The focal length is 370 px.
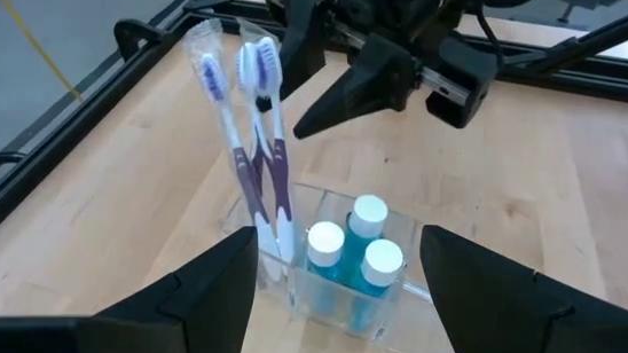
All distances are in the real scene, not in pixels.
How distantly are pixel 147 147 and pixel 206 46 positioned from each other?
0.711ft

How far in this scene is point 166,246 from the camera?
326mm

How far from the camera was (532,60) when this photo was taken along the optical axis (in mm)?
471

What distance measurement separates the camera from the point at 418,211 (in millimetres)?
359

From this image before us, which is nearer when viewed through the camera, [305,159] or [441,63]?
[441,63]

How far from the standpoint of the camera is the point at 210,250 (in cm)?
8.7

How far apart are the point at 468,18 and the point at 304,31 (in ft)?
1.415

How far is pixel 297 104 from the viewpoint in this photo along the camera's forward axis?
0.452m

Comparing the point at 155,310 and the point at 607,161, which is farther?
the point at 607,161

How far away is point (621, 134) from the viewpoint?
0.434 m

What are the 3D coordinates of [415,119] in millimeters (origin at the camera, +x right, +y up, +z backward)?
(119, 67, -441)

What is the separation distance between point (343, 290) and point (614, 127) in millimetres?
413

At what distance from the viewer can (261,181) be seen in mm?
267

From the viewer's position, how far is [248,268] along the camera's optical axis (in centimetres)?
9.3

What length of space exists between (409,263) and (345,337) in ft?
0.281

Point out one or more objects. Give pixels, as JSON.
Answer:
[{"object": "small clear cup", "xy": [334, 279]}]

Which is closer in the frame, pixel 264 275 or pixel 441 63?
pixel 441 63

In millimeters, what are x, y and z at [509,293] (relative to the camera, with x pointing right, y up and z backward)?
(35, -21, -68)
